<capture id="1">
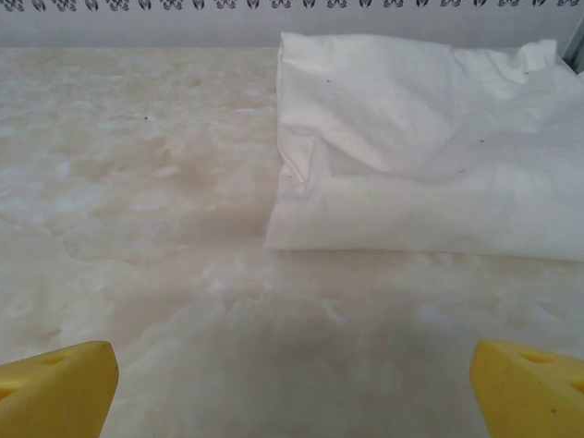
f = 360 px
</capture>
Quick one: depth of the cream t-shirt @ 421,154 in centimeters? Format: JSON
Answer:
{"result_cm": 24.0}
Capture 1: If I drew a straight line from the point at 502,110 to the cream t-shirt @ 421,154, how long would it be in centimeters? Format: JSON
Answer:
{"result_cm": 8.7}
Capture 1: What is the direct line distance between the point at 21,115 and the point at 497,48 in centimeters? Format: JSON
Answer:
{"result_cm": 48.4}
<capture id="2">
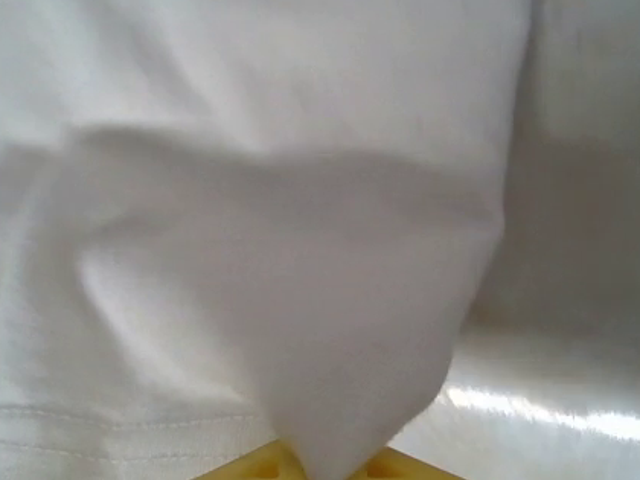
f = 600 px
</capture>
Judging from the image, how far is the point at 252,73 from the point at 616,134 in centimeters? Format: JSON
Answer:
{"result_cm": 8.8}
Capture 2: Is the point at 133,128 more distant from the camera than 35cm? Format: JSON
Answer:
{"result": false}
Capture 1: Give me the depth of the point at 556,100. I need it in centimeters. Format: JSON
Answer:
{"result_cm": 26.5}
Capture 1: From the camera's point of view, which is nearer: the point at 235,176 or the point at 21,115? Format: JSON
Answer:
{"result": "point at 235,176"}
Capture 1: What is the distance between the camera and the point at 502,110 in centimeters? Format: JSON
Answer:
{"result_cm": 27.1}
